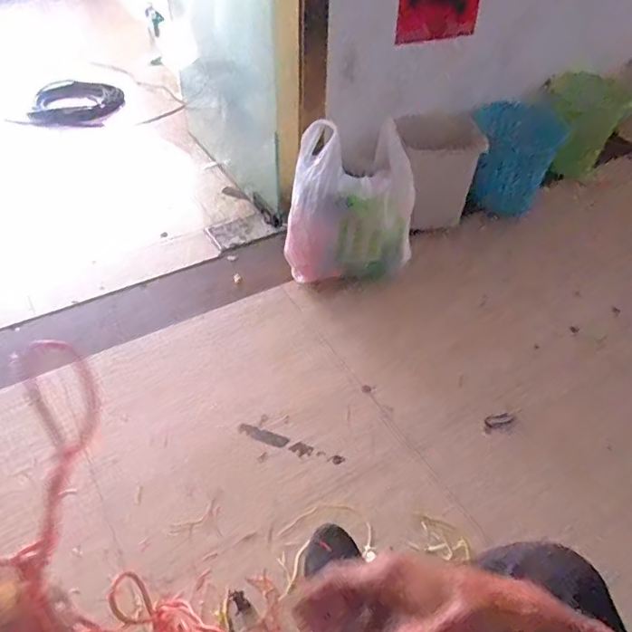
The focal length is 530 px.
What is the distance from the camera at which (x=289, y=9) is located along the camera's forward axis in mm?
1269

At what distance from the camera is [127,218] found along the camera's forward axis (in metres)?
1.698

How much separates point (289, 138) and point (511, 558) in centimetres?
121.1

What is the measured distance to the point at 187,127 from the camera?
2204 millimetres

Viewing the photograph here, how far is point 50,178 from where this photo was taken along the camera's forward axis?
2038mm

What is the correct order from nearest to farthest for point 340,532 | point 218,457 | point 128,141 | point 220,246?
point 340,532, point 218,457, point 220,246, point 128,141

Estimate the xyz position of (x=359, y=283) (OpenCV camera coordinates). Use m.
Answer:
(0.115, -0.086, 1.413)

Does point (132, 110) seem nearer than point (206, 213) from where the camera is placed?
No

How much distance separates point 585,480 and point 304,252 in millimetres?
895

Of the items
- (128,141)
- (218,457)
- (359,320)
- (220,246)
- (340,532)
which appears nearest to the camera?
(340,532)

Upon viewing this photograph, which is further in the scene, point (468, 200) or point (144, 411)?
point (468, 200)

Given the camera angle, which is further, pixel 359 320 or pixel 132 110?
pixel 132 110

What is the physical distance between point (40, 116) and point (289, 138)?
1339mm

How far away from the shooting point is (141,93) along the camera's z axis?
7.656 ft

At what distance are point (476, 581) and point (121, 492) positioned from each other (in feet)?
2.733

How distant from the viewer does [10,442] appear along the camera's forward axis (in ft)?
3.405

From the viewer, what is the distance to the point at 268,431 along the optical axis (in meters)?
1.124

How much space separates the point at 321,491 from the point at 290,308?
51.7cm

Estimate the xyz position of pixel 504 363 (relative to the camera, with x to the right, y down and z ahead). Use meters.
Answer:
(0.501, 0.126, 1.404)

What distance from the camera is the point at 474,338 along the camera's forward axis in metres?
1.428

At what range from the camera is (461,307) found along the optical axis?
1438mm

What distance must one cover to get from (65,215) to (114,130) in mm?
603

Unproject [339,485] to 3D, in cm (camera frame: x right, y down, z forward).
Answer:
(4.5, 33.0, 102.8)
